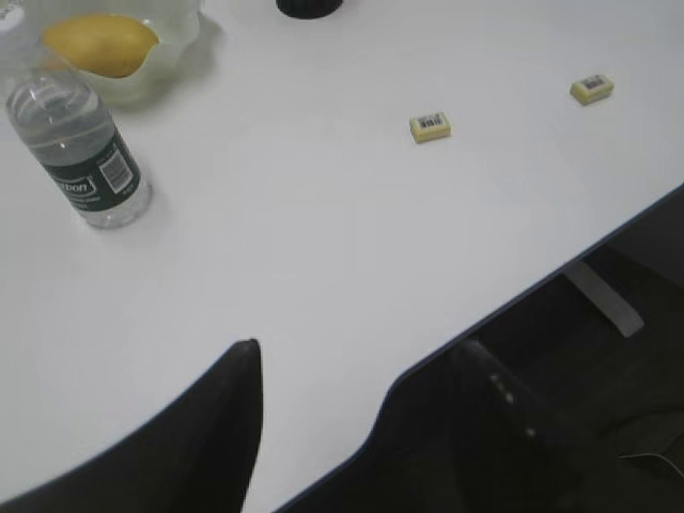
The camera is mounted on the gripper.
The bottle at pixel (87, 154) appears at a camera distance of thirty-seven centimetres.
Judging by eye, point (657, 368) is one hundred one centimetres from the camera.
How much farther point (620, 285) is than point (384, 164) from the camera: sixty-eight centimetres.
Relative to the camera, point (109, 387) sits at a depth of thirty-six centimetres.
Along the camera's viewing axis, point (330, 216) is forty-three centimetres out.
